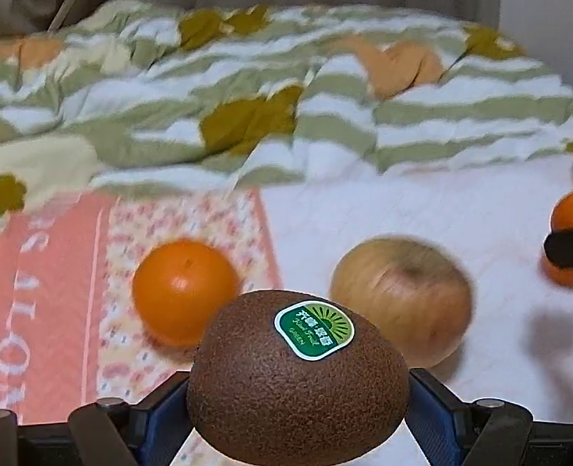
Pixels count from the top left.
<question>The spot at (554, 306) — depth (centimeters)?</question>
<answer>29.7 centimeters</answer>
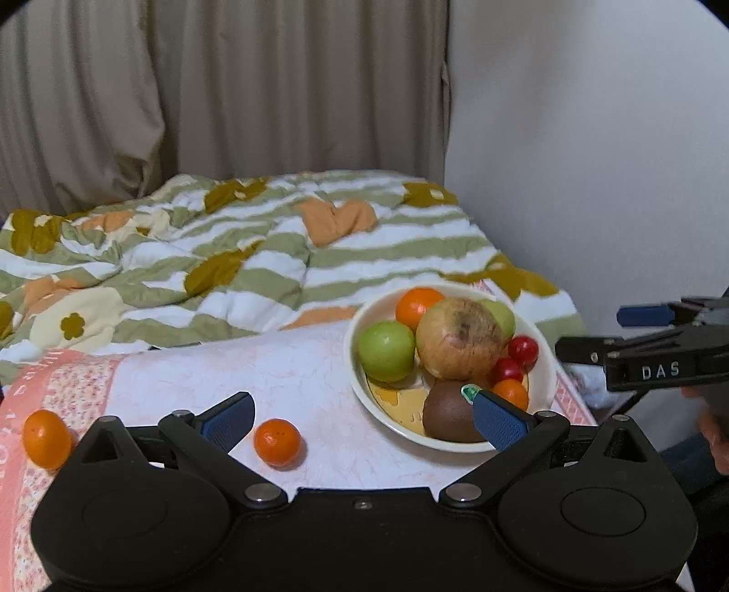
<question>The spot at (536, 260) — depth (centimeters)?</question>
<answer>89.4 centimeters</answer>
